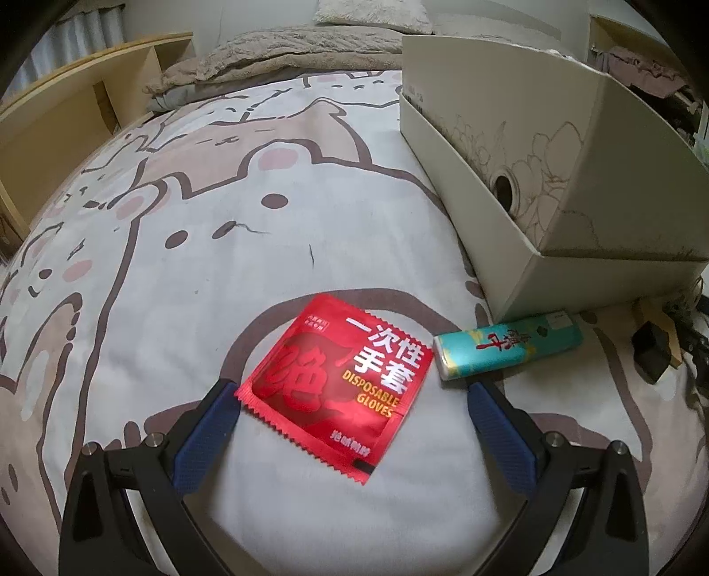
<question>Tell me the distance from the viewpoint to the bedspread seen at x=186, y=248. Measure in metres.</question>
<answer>0.159 m or so.</answer>
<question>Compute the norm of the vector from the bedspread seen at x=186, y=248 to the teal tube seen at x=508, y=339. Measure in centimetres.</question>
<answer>Estimated: 19.6 cm.</answer>
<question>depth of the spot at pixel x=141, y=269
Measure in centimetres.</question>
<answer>Somewhere near 14.8 cm.</answer>
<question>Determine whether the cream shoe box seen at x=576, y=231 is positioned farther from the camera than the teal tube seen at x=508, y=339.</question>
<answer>No.</answer>
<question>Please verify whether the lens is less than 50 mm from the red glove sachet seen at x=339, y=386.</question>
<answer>No.</answer>
